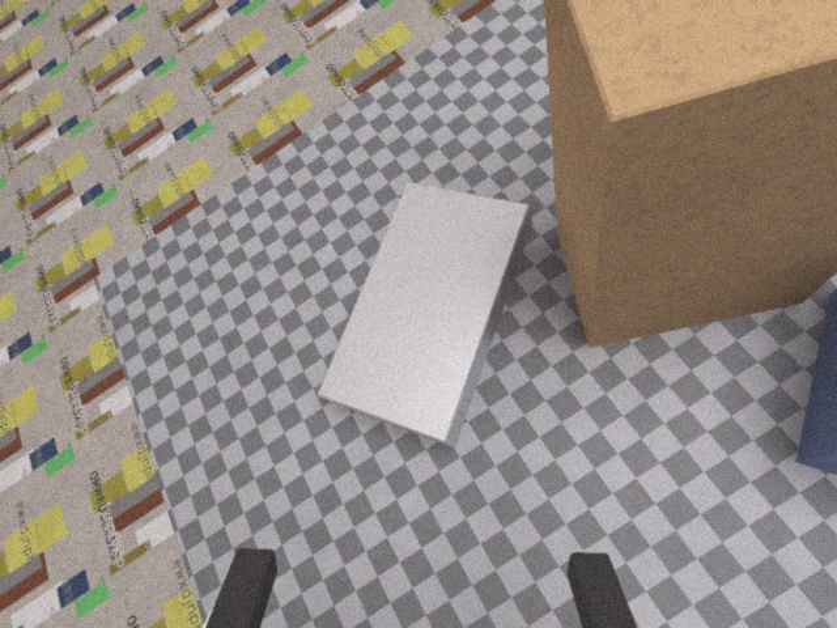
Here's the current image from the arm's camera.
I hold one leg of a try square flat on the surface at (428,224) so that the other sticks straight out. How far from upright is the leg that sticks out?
0 degrees

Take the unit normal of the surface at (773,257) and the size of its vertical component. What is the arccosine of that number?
90 degrees

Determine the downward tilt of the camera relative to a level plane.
65 degrees

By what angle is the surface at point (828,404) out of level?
90 degrees

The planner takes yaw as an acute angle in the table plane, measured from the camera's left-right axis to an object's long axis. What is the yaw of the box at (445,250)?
69 degrees

